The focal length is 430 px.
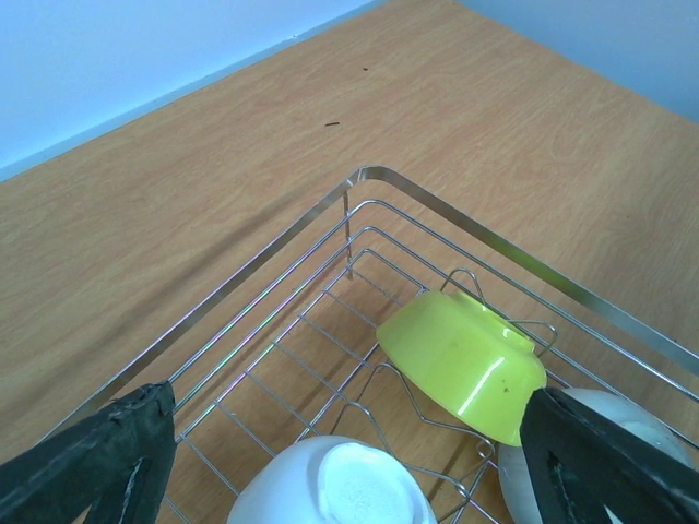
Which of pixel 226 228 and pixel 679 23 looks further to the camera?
pixel 679 23

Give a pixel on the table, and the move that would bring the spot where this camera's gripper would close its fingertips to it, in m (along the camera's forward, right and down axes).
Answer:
(220, 164), offset (0.364, -0.136, -0.136)

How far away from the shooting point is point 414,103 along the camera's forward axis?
546mm

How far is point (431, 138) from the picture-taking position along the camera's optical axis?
1.678ft

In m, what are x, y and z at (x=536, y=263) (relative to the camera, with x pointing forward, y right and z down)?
(0.277, 0.124, 0.003)

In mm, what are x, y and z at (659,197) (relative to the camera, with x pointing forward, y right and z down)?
(488, 361, -71)

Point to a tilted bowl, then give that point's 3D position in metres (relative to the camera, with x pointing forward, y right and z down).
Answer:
(464,354), at (0.231, 0.064, 0.052)

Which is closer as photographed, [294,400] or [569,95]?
[294,400]

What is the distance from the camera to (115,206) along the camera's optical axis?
417 mm

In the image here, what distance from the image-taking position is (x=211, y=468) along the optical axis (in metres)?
0.296

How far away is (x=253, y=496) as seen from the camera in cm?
20.2

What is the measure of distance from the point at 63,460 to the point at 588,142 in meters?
0.609

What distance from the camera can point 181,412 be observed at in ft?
1.040

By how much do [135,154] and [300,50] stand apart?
0.275 meters

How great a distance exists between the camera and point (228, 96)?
1.719 ft

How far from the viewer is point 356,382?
13.40 inches

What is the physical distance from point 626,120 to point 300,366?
1.762ft

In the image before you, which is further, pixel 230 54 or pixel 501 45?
pixel 501 45

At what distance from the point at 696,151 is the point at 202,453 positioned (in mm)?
658
